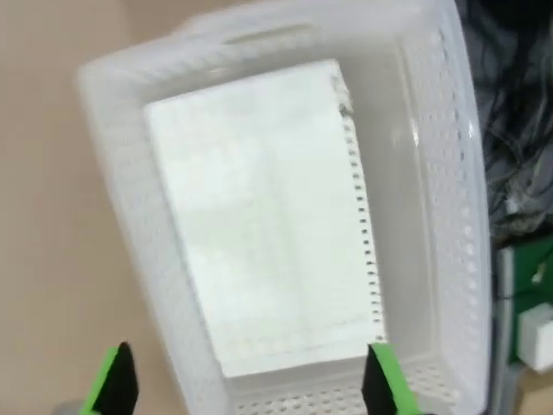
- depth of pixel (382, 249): 12.0 in
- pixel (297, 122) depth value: 11.1 in
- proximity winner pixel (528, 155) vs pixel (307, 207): pixel (307, 207)
